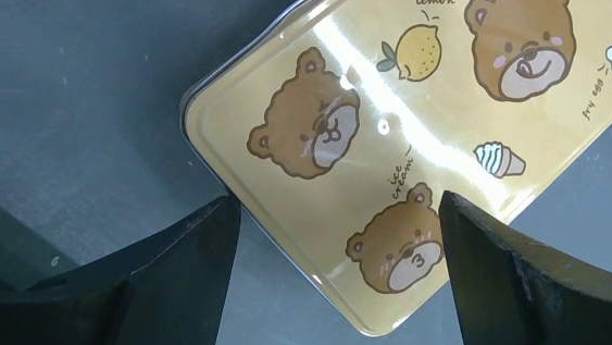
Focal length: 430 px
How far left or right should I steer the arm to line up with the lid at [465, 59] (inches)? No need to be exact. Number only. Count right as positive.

+2

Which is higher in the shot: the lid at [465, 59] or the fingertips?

the lid at [465, 59]

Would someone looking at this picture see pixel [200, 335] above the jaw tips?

no

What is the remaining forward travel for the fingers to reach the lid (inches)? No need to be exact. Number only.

2

